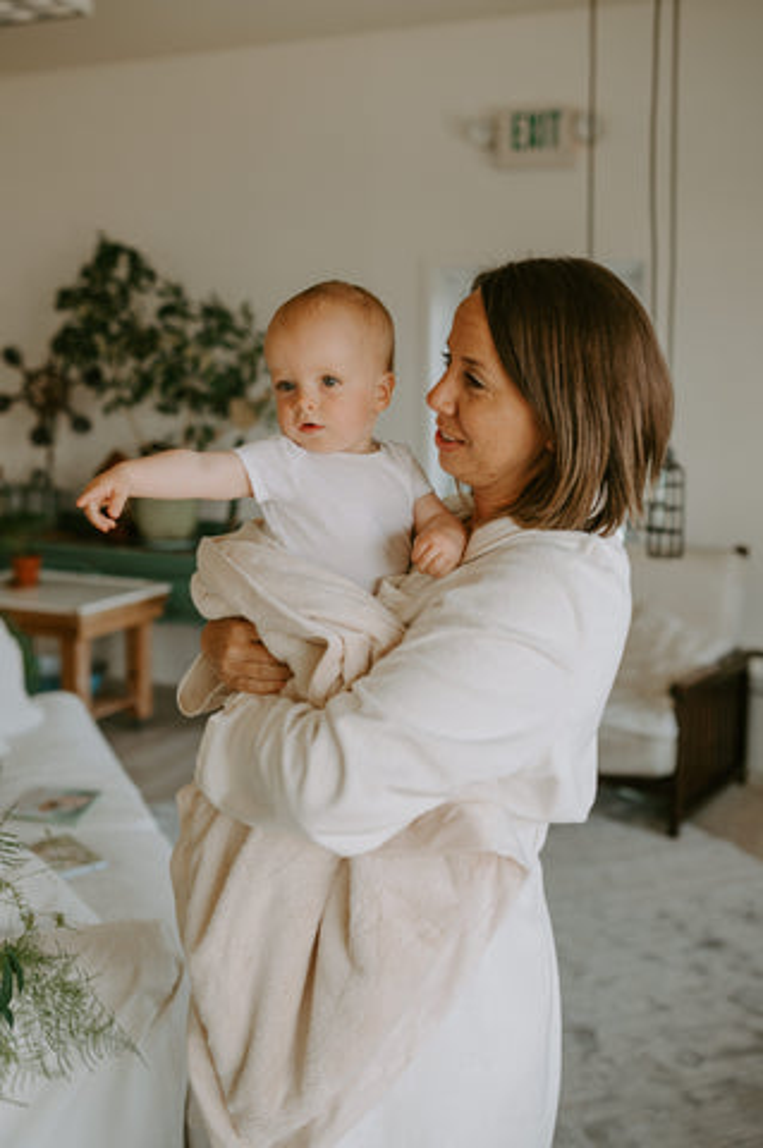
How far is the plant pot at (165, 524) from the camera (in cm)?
502.7
